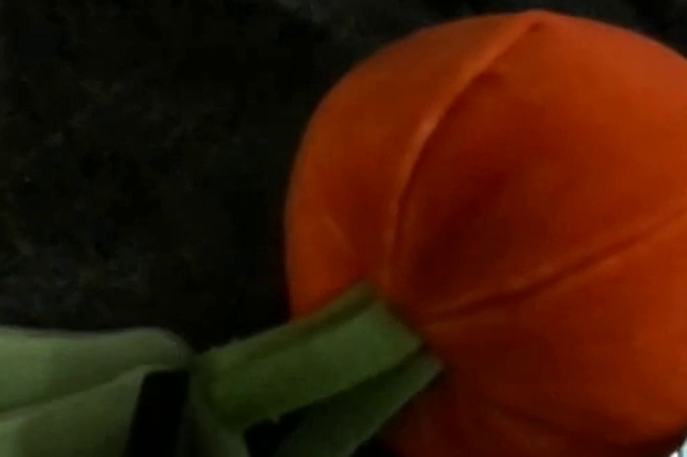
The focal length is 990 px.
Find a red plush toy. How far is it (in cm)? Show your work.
Location: (534, 181)
Edges: (400, 42), (682, 437)
Size in the image = √((682 - 400)² + (437 - 42)²) = 485 px
Actual size ≈ 7.1 cm
Distance from the camera = focal length × actual size / size in the image = 990 × 7.1 / 485 = 14.5 cm
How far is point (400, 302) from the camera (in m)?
0.139
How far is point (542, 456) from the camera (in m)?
0.145
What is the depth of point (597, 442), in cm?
14.1
